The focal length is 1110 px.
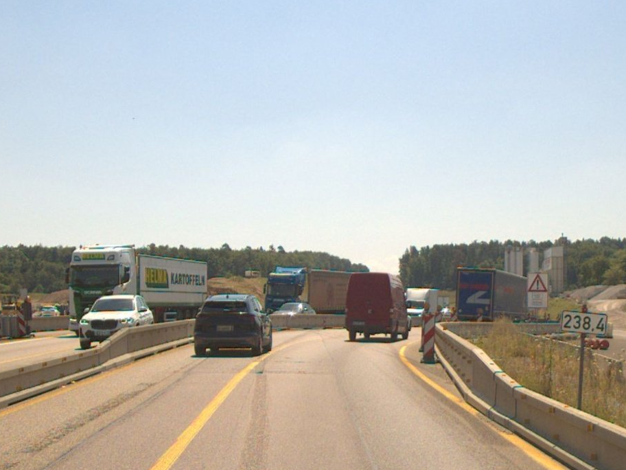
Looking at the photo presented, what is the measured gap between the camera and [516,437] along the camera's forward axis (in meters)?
12.6

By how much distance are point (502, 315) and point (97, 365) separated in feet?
162

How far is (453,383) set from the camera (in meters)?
21.0

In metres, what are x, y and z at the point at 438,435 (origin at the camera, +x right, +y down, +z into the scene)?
(1.43, 2.19, 12.55)

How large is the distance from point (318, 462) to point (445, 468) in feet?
3.94

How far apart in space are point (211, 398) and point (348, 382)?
400 centimetres

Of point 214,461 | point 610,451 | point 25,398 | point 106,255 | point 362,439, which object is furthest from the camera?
point 106,255

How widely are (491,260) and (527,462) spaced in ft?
207

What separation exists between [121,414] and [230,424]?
192 cm

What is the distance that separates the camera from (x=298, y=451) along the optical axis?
10.9 metres

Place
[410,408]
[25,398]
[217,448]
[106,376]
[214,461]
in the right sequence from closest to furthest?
[214,461] → [217,448] → [410,408] → [25,398] → [106,376]

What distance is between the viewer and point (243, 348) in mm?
29158

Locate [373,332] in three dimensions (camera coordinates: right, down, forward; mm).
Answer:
(2462, 3792, 44732)

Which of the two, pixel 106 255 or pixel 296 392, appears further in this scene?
pixel 106 255

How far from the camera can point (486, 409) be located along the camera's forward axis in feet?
51.2

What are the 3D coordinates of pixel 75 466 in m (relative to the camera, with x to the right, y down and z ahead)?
(-2.17, 2.01, 10.07)

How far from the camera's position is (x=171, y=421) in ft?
44.7

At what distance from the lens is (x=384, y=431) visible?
12.7m

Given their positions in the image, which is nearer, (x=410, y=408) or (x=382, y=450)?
(x=382, y=450)

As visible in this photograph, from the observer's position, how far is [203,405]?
1565 centimetres

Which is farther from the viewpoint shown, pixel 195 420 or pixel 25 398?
pixel 25 398

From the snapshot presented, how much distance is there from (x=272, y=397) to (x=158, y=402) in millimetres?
1832

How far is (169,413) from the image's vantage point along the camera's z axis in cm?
1461
